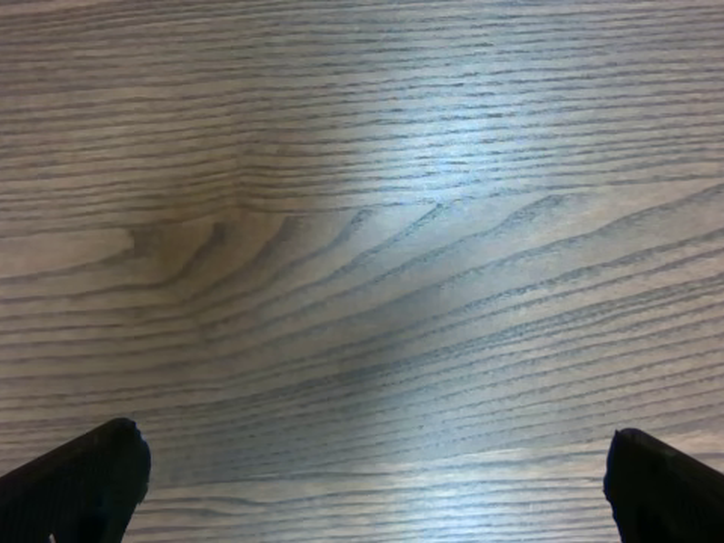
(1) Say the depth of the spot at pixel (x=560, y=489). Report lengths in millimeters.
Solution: 236 mm.
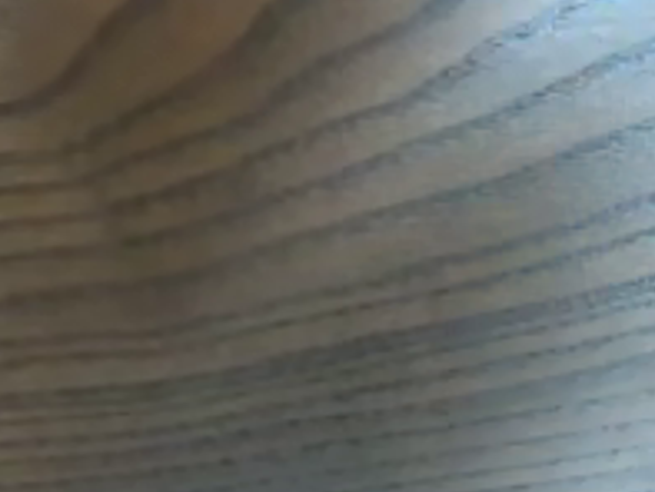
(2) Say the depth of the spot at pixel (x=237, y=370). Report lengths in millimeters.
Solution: 218 mm.
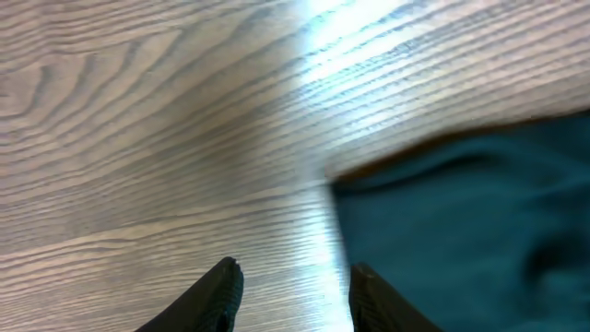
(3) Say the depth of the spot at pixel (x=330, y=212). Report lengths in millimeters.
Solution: 233 mm.
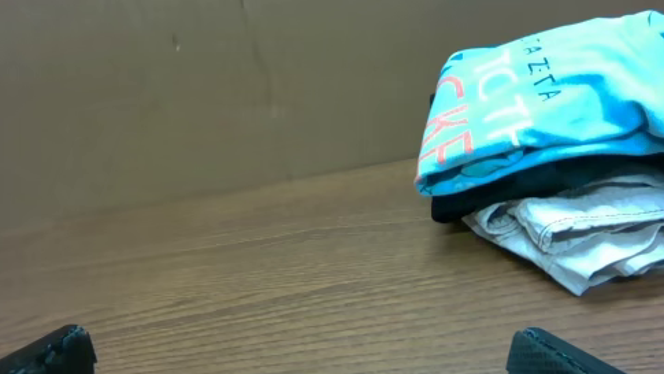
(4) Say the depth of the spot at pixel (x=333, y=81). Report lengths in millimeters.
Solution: 573 mm.
